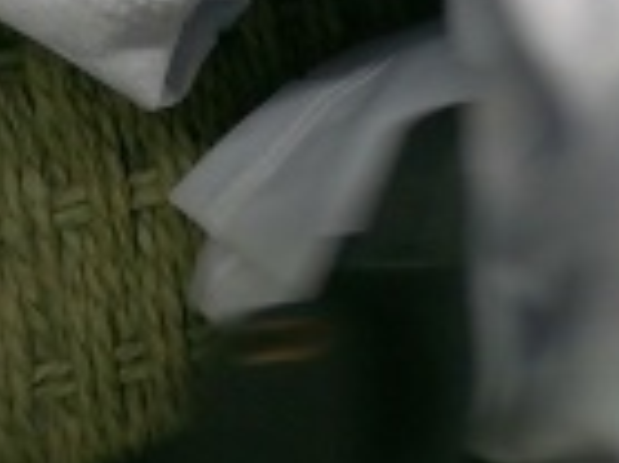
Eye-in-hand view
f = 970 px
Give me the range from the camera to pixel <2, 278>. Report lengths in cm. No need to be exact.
17 centimeters
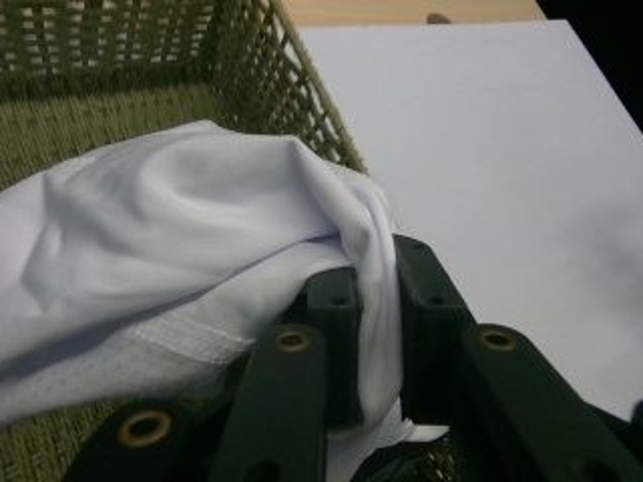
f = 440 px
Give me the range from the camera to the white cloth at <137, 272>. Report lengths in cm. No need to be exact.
9 centimeters
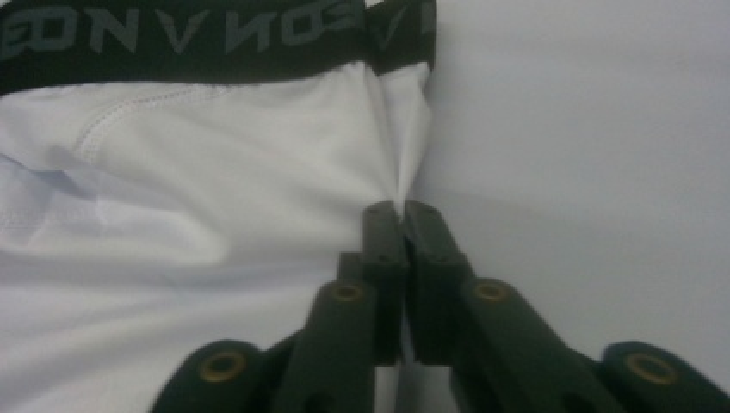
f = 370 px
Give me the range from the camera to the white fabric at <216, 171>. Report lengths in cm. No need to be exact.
11 centimeters
